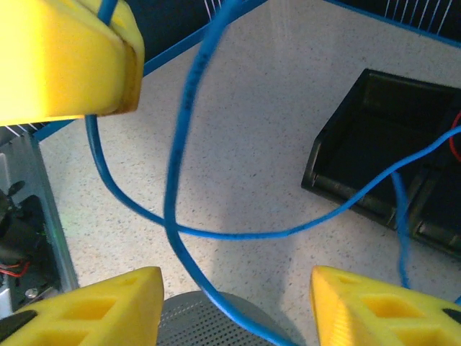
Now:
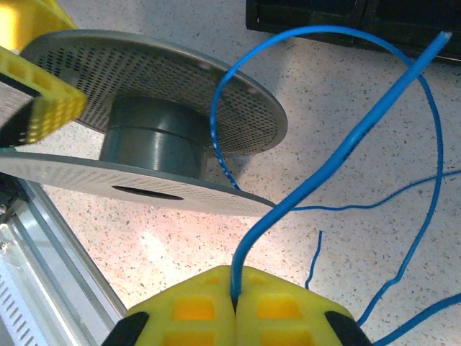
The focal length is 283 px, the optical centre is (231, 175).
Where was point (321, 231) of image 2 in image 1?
out of view
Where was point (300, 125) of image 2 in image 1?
hidden
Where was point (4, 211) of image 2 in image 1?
[34, 296]
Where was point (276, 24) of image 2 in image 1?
[328, 192]
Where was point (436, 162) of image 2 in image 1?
out of view
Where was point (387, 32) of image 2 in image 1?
[429, 230]
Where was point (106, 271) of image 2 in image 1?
out of view
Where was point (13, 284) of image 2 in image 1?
out of view
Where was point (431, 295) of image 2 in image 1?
out of view
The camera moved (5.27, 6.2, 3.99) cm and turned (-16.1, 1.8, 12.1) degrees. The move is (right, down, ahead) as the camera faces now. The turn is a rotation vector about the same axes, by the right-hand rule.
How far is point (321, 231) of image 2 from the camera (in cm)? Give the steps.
Match in image 1: out of view, so can't triangulate
Estimated depth ≈ 26.9 cm
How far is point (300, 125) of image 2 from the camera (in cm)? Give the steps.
Match in image 1: hidden, so can't triangulate
Estimated depth ≈ 30.0 cm
